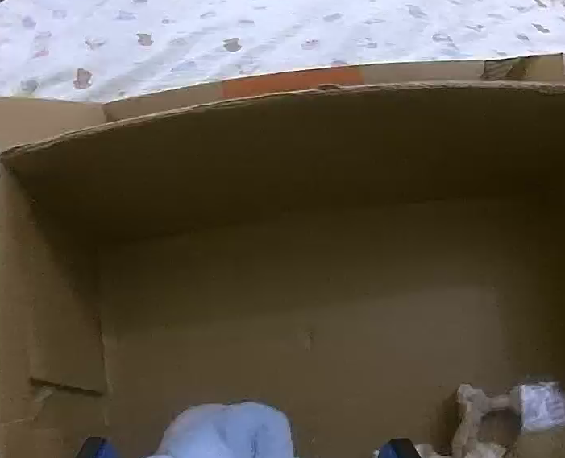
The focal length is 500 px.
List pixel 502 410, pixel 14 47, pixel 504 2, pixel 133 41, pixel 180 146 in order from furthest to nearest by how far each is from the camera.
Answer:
pixel 504 2 > pixel 133 41 > pixel 14 47 > pixel 502 410 > pixel 180 146

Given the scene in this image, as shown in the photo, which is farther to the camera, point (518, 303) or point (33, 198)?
point (518, 303)

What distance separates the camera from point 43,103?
0.722 ft

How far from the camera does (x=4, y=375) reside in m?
0.142

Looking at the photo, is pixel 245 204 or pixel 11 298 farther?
pixel 245 204

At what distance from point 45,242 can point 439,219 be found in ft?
0.655

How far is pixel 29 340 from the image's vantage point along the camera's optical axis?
16.5 centimetres

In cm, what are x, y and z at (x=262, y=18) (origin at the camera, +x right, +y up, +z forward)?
(-2.1, 26.4, 58.1)

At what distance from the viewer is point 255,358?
0.779ft

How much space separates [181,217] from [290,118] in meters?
0.089

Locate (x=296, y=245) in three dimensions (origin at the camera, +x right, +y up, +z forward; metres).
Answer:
(0.007, -0.008, 0.259)

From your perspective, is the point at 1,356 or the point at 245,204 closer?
the point at 1,356

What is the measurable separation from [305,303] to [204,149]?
0.099m

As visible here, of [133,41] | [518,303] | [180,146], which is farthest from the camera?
[133,41]

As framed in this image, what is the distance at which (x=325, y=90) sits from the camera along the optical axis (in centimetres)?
17.0

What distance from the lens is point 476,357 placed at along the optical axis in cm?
23.6

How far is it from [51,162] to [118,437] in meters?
0.139

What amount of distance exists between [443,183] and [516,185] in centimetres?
4.8

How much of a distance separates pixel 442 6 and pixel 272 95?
51.1 cm

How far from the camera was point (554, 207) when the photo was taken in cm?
26.7

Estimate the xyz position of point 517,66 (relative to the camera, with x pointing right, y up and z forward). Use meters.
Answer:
(0.158, 0.115, 0.299)

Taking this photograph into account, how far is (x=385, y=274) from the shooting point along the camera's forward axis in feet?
0.831

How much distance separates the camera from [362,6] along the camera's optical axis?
559 mm
